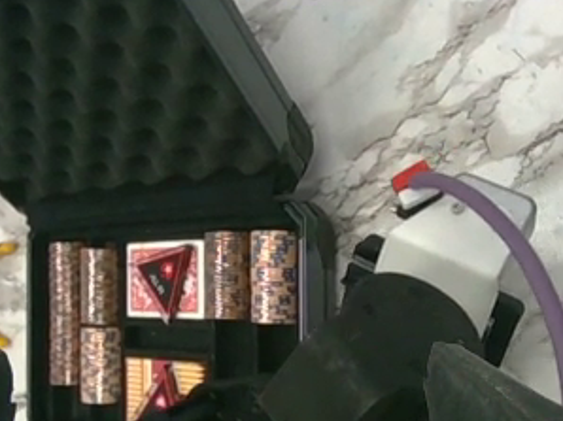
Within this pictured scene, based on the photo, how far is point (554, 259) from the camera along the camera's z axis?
0.47 metres

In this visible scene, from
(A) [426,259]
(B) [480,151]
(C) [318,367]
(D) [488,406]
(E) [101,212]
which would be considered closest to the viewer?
(D) [488,406]

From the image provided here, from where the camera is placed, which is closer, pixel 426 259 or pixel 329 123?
pixel 426 259

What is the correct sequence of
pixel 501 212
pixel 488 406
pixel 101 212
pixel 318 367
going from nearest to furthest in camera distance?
pixel 488 406, pixel 318 367, pixel 501 212, pixel 101 212

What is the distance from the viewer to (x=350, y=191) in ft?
1.84

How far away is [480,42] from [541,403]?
1.434 ft

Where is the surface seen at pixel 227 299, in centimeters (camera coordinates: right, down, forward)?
(-4.1, 6.8, 56.2)

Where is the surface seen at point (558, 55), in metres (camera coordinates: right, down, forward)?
(0.174, -0.097, 0.481)

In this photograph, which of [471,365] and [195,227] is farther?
[195,227]

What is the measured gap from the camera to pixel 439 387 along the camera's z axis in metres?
0.14

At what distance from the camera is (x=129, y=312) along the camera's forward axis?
2.131 ft

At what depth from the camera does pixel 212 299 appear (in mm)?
572

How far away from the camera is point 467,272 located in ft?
1.09

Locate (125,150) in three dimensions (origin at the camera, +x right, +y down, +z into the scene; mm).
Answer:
(-124, -47, 587)

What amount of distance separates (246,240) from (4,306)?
37.2 cm

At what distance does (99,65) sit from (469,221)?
303 mm

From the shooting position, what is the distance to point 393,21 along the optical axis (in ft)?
1.80

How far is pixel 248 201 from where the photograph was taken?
538 millimetres

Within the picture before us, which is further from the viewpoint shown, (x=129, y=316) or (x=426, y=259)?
(x=129, y=316)

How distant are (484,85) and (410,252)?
20.7 cm

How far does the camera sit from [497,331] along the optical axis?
0.38 m

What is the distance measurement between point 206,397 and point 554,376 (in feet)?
0.83

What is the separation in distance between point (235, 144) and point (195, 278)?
13.1cm
